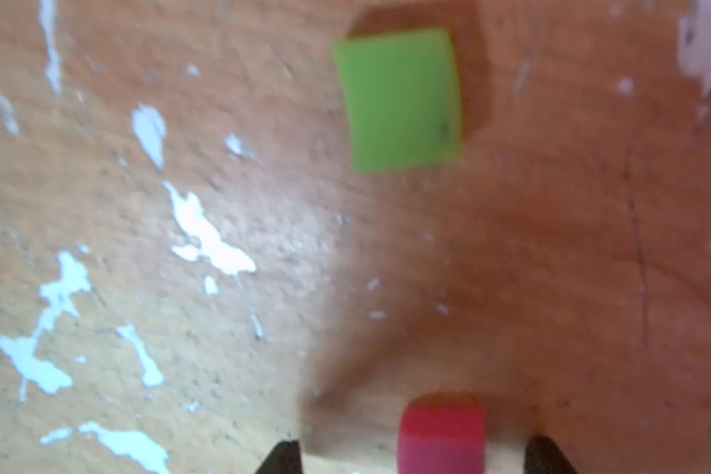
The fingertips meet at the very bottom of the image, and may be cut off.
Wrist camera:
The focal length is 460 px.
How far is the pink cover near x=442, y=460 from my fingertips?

0.9 cm

